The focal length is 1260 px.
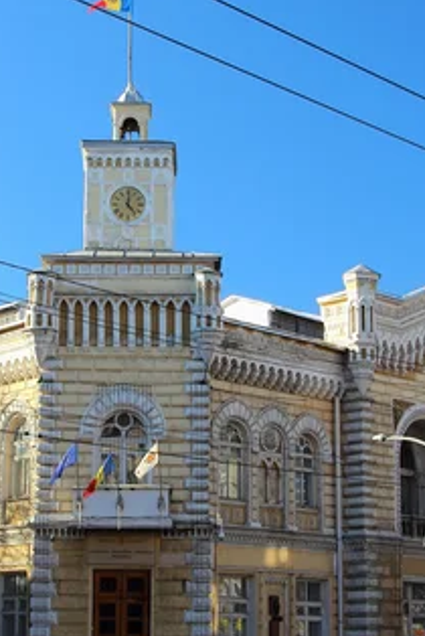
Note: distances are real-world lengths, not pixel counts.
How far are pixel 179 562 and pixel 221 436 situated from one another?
4.08 m

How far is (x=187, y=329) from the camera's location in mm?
35942

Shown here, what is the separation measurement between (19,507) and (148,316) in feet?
22.3

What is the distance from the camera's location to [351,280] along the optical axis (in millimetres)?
40569

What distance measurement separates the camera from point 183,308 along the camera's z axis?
3593 centimetres

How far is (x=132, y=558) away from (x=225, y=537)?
9.32 feet

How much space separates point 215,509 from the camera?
117 ft

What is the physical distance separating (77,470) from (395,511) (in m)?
11.1

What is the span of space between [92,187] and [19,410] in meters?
7.40

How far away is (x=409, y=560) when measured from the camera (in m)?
40.3

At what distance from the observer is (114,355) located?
117 ft

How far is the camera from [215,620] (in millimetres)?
34709

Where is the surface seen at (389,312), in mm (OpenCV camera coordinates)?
(5768, -157, 41412)

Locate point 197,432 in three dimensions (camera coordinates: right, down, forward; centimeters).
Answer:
(-43, 320, 3532)

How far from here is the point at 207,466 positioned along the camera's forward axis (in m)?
35.0

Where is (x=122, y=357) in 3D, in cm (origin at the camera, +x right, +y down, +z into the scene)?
(-255, 112, 3568)

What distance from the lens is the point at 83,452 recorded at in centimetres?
3503

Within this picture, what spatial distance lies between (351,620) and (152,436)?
29.5 ft
